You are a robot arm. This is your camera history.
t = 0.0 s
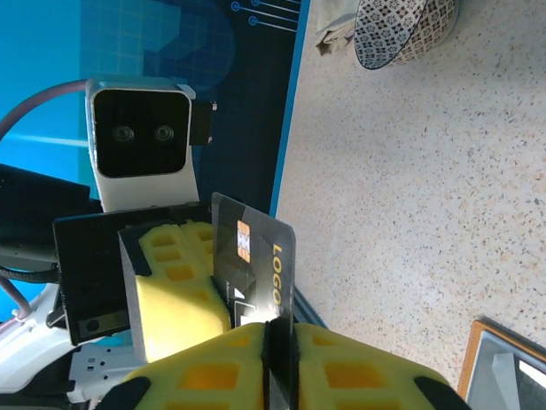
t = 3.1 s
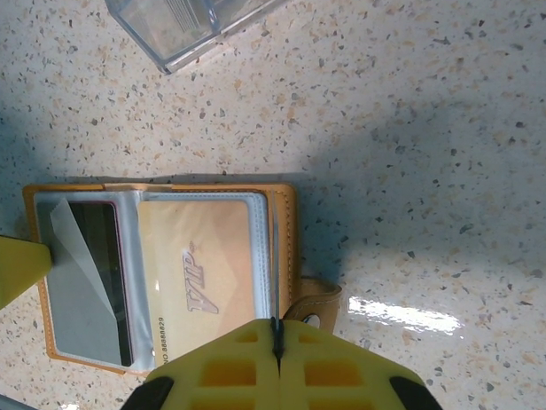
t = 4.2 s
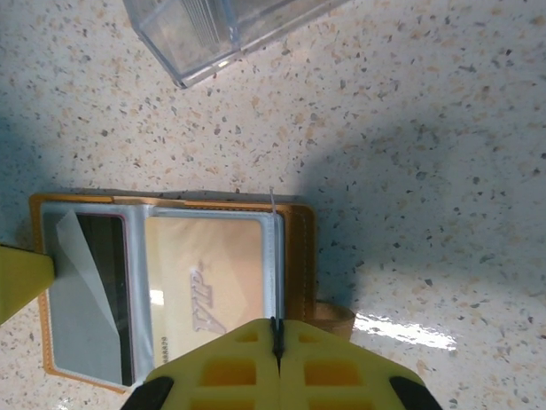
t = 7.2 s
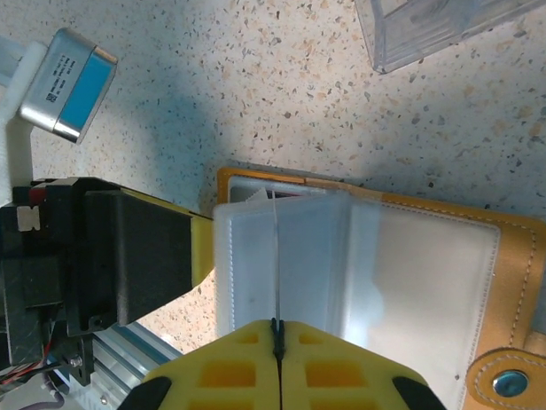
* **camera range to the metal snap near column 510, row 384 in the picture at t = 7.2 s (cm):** 12.7
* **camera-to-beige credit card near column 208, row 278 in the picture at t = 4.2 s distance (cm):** 14.8
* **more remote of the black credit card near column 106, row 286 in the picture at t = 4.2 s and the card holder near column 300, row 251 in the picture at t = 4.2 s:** black credit card
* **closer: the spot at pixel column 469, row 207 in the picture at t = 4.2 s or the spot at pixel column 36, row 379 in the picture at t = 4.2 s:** spot at pixel column 469, row 207 in the picture at t = 4.2 s
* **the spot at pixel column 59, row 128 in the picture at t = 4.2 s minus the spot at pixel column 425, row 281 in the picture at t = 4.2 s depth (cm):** 5.2
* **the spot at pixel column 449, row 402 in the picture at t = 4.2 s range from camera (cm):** 13.1
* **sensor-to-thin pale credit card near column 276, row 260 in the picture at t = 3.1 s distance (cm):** 14.0
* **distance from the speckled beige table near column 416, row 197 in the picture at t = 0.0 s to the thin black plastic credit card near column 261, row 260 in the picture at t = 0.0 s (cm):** 30.8
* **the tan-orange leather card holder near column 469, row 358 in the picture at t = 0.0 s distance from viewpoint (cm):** 27.8
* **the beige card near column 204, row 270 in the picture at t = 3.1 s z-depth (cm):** 15.2
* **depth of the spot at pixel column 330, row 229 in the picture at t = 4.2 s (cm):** 13.9
